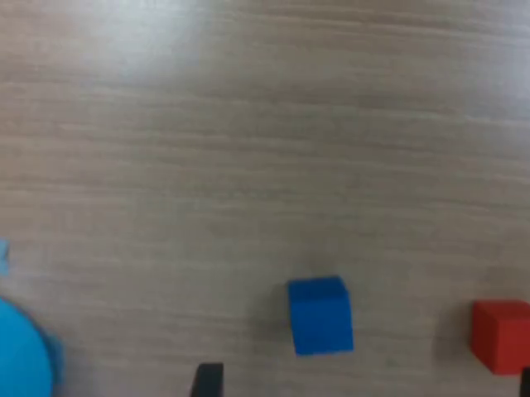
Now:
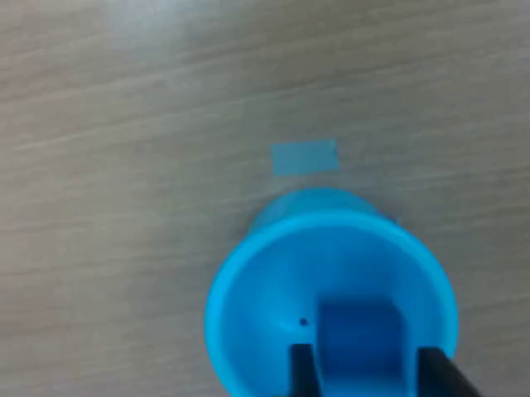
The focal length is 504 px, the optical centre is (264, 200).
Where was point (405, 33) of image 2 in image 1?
[95, 154]
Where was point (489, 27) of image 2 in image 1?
[179, 169]
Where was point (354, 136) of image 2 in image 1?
[29, 245]
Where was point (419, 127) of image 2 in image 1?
[98, 251]
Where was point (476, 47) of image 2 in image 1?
[165, 185]
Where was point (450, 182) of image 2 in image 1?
[124, 314]
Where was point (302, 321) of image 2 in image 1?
out of view
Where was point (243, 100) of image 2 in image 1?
out of view
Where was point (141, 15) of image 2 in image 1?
out of view
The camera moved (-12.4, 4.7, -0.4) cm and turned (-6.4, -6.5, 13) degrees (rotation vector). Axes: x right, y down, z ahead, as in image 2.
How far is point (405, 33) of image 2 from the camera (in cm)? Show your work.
In image 1: (95, 154)
Lens distortion: small
Without the rotation = (95, 154) rotated by (6.4, 6.5, -13) degrees = (142, 132)
Parallax in x = 142 - 405 = -263 px
Pixels from centre = 142 - 264 = -122 px
Depth = (focal length * move right - pixels from centre * move ahead) / parallax = (504 * (-12.4) - (-122) * (-0.4)) / (-263) = (-6249.6 - 48.8) / (-263) = -6298.4 / (-263) = 23.9 cm
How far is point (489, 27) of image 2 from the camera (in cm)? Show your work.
In image 1: (179, 169)
Lens distortion: small
Without the rotation = (179, 169) rotated by (6.4, 6.5, -13) degrees = (225, 127)
Parallax in x = 225 - 489 = -264 px
Pixels from centre = 225 - 264 = -39 px
Depth = (focal length * move right - pixels from centre * move ahead) / parallax = (504 * (-12.4) - (-39) * (-0.4)) / (-264) = (-6249.6 - 15.6) / (-264) = -6265.2 / (-264) = 23.7 cm
